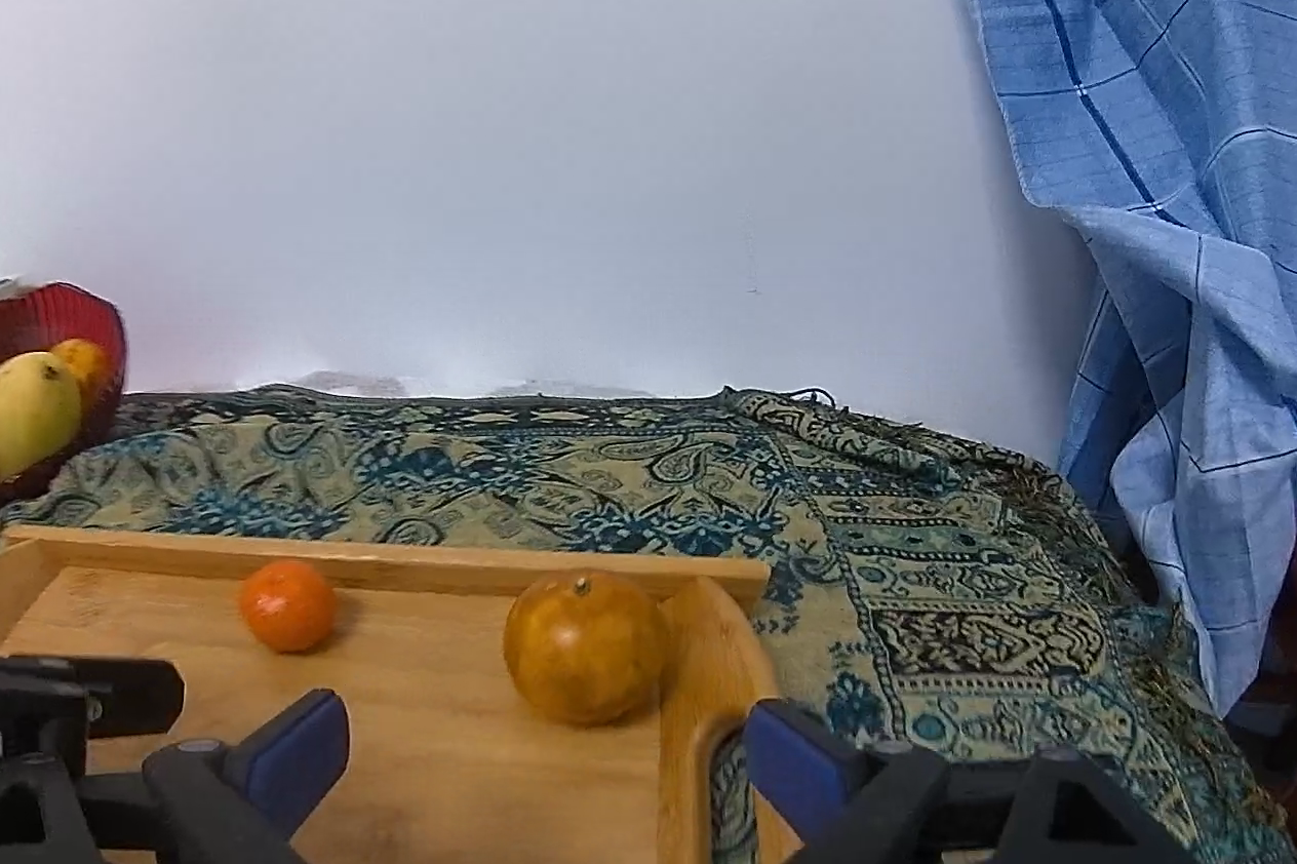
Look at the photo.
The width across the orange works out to 2.1 in.
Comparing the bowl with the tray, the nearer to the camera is the tray.
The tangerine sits 10.8 in from the camera.
